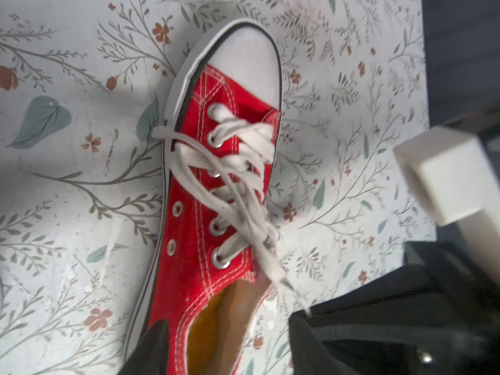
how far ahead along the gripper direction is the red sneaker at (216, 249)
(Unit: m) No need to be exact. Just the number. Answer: 0.04
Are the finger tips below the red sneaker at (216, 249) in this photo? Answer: yes
